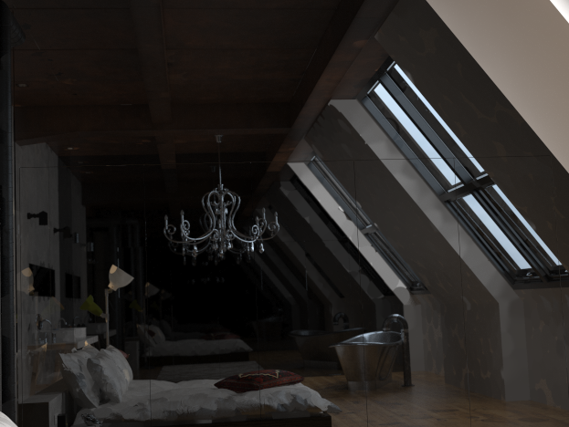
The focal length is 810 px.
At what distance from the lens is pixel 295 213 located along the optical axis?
16.7 ft

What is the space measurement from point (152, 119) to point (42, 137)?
672mm

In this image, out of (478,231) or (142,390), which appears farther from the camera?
(478,231)

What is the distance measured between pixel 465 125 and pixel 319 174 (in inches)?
40.4

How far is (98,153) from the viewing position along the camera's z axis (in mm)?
4994

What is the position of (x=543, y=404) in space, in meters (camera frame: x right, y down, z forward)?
(1.65, 1.22, 5.14)

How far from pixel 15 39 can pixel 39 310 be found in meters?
1.67

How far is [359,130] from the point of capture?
520 cm

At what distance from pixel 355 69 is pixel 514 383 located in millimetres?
2253

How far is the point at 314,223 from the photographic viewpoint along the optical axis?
5101mm

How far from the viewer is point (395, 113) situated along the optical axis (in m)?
5.24

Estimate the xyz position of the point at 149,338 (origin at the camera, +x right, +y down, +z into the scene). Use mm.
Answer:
(-819, 756, 4906)

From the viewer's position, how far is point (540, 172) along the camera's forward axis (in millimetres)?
5316

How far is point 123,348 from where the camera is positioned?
488 cm

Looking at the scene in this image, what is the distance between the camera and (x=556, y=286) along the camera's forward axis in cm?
524

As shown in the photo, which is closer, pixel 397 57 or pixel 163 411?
pixel 163 411

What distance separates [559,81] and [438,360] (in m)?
1.85

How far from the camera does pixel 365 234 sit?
5.13 m

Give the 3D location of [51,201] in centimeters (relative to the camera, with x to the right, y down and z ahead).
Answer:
(-141, -7, 493)

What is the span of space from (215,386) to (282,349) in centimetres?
47
